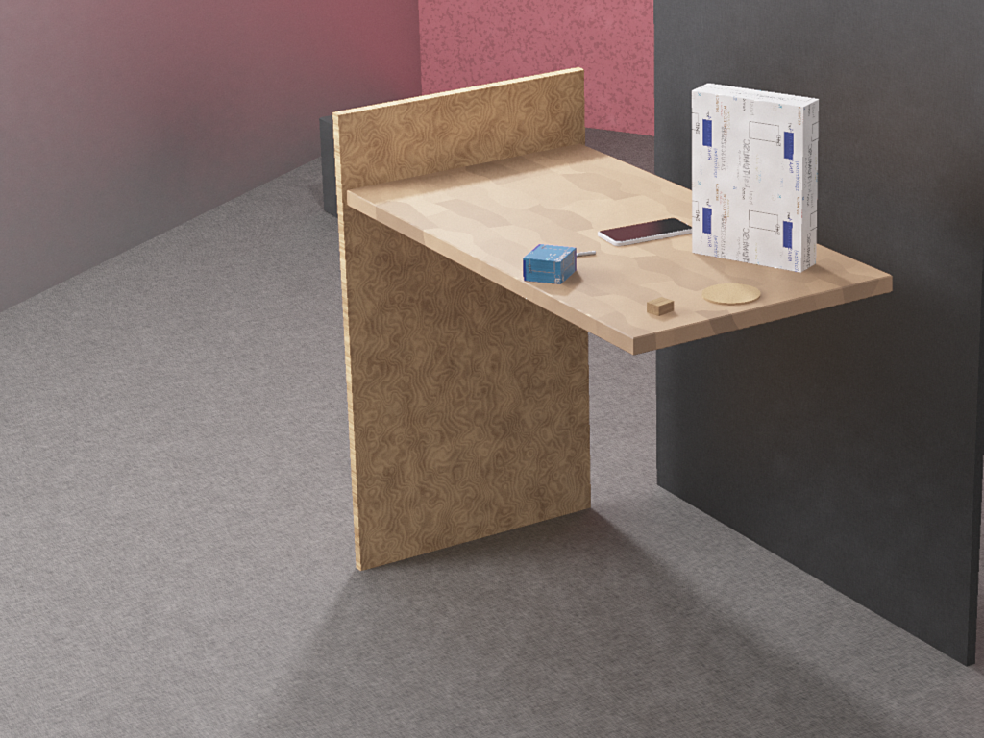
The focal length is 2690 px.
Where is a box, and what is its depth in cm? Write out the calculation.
Pixel: (754, 176)
Edges: (752, 263), (755, 91)
Apparent span = sqrt((755 - 752)^2 + (263 - 91)^2) = 172 px
Physical span: about 29.5 cm
Distance from the camera = focal length * physical span / apparent span = 2690 * 29.5 / 172 = 461.4 cm
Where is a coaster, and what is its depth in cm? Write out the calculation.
Pixel: (730, 294)
Edges: (701, 294), (759, 294)
Apparent span = 759 - 701 = 58 px
Physical span: about 9.3 cm
Distance from the camera = focal length * physical span / apparent span = 2690 * 9.3 / 58 = 431.3 cm
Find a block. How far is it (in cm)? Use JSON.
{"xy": [660, 307], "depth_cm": 429.3}
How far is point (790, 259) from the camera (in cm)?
447.7
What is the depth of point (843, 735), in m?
4.588
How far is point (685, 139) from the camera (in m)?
5.236
